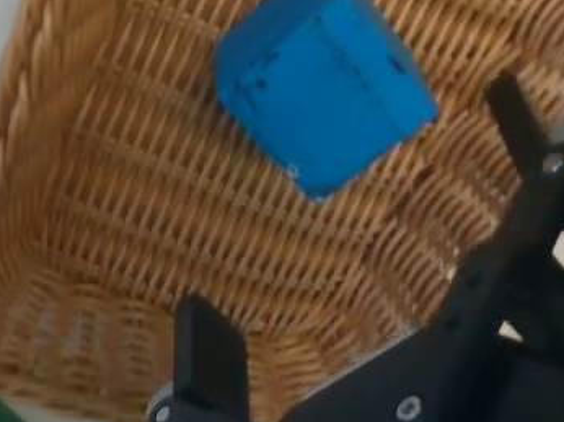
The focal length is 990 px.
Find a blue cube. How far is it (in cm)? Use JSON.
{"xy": [318, 79], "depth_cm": 29.8}
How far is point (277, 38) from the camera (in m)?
0.295
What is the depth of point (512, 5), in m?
0.344
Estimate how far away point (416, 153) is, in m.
0.373
